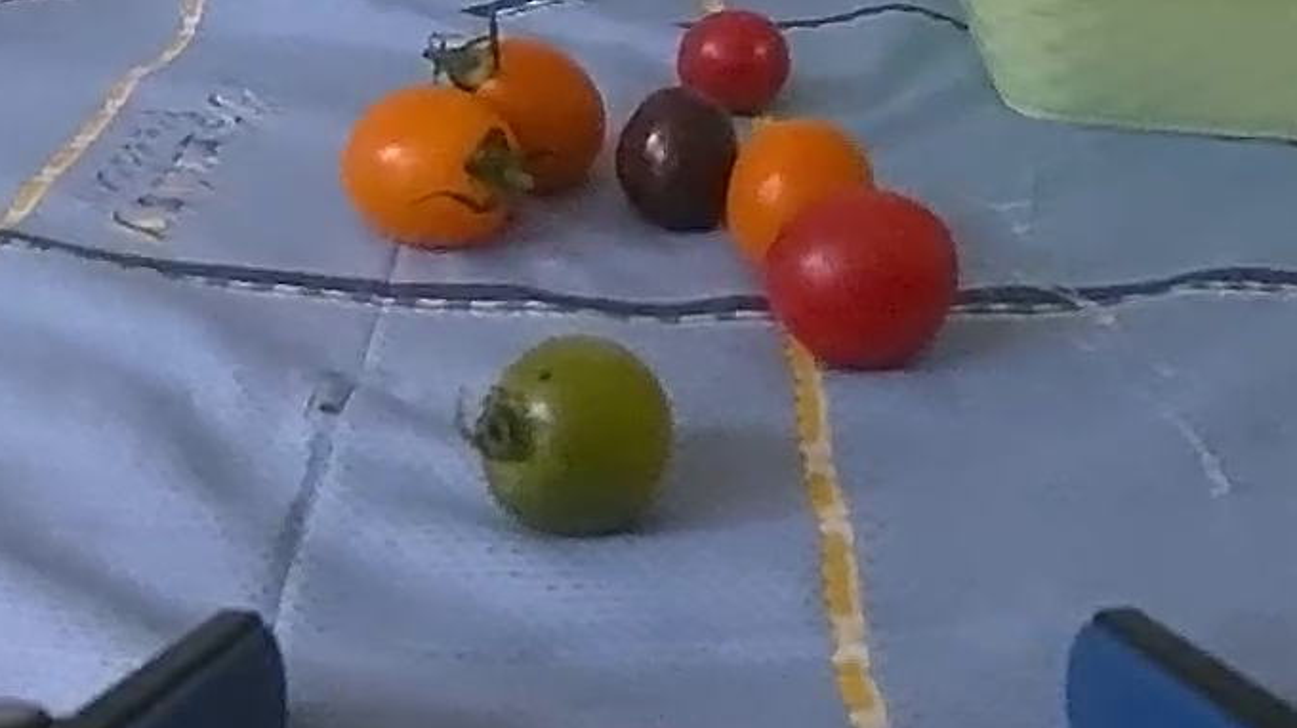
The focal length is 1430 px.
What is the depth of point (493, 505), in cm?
20.0
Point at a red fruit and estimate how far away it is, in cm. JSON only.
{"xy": [855, 269], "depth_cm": 22.4}
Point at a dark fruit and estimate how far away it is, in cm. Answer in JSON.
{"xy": [676, 149], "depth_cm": 26.9}
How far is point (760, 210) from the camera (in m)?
0.246
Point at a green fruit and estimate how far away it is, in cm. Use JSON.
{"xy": [569, 441], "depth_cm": 18.7}
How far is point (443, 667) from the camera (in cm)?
17.2
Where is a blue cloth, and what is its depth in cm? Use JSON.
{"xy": [1227, 345], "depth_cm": 24.6}
